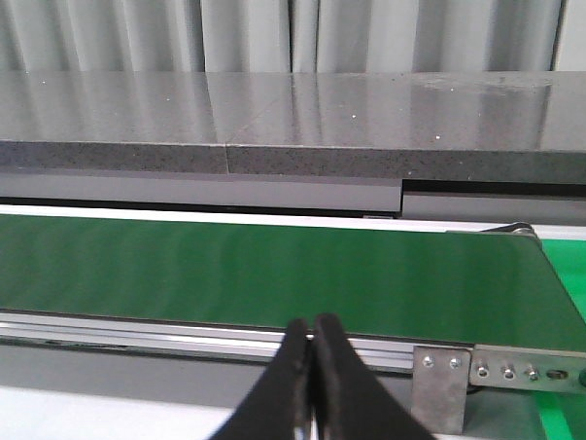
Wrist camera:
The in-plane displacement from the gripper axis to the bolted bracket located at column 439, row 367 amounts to 0.077 m to the right and 0.117 m down.
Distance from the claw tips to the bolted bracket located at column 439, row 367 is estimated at 0.206 m.
